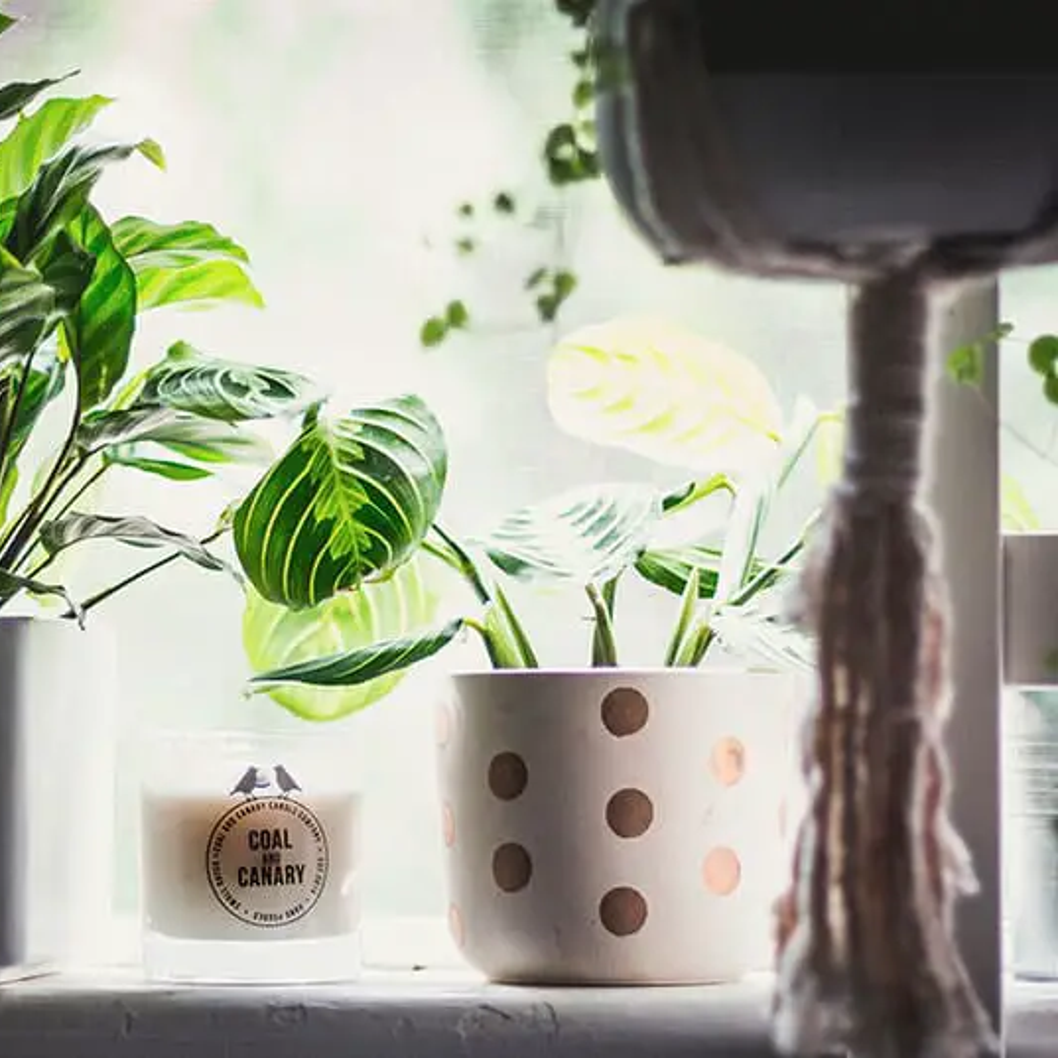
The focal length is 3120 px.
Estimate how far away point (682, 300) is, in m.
1.265
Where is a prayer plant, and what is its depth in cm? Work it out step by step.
Location: (586, 532)
Edges: (255, 686), (834, 414)
Apparent span = √((834 − 255)² + (686 − 414)²) = 640 px
Physical span ≈ 24.8 cm
Depth = focal length × physical span ÷ apparent span = 3120 × 24.8 ÷ 640 = 120.9 cm
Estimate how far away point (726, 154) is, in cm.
92.6
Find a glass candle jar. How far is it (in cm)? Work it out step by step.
Location: (251, 858)
Edges: (239, 733), (261, 982)
Apparent span = √((261 − 239)² + (982 − 733)²) = 250 px
Physical span ≈ 9.6 cm
Depth = focal length × physical span ÷ apparent span = 3120 × 9.6 ÷ 250 = 119.8 cm
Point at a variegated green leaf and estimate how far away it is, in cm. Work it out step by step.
Location: (662, 395)
Edges: (548, 363), (781, 428)
Apparent span = √((781 − 548)² + (428 − 363)²) = 242 px
Physical span ≈ 9.3 cm
Depth = focal length × physical span ÷ apparent span = 3120 × 9.3 ÷ 242 = 119.9 cm
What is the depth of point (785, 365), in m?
1.259
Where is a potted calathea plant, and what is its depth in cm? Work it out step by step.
Location: (611, 729)
Edges: (564, 978), (635, 322)
Apparent span = √((635 − 564)² + (978 − 322)²) = 660 px
Physical span ≈ 24.8 cm
Depth = focal length × physical span ÷ apparent span = 3120 × 24.8 ÷ 660 = 117.2 cm
